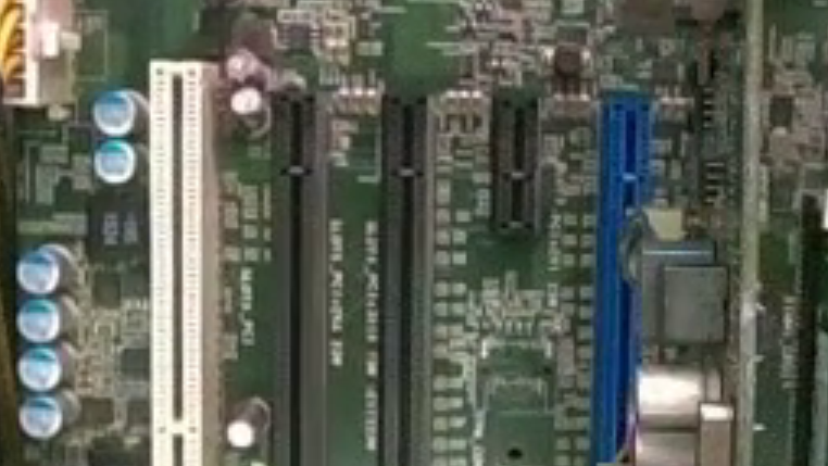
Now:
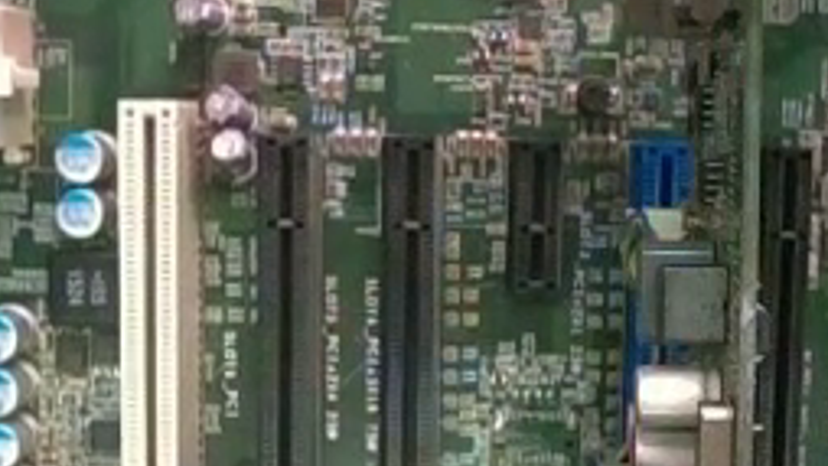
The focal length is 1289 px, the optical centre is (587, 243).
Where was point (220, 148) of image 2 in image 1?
[239, 104]
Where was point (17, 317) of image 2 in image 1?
[59, 255]
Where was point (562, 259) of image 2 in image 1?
[540, 204]
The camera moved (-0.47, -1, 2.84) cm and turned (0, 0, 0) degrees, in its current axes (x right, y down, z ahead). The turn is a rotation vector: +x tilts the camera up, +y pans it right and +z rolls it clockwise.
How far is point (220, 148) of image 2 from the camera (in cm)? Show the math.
In image 1: (239, 104)
Lens distortion: small
Without the rotation = (239, 104) rotated by (0, 0, 0) degrees = (239, 104)
Disparity in y = 104 − 148 = -44 px
Pixels from centre = 104 − 243 = -139 px
Depth = (focal length × move down − pixels from centre × move ahead) / disparity = (1289 × (-1) − (-139) × 2.84) / (-44) = (-1289 − (-394.76)) / (-44) = -894.24 / (-44) = 20.3 cm
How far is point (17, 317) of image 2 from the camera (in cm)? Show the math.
In image 1: (59, 255)
Lens distortion: small
Without the rotation = (59, 255) rotated by (0, 0, 0) degrees = (59, 255)
Disparity in y = 255 − 317 = -62 px
Pixels from centre = 255 − 243 = 12 px
Depth = (focal length × move down − pixels from centre × move ahead) / disparity = (1289 × (-1) − 12 × 2.84) / (-62) = (-1289 − 34.08) / (-62) = -1323.08 / (-62) = 21.3 cm
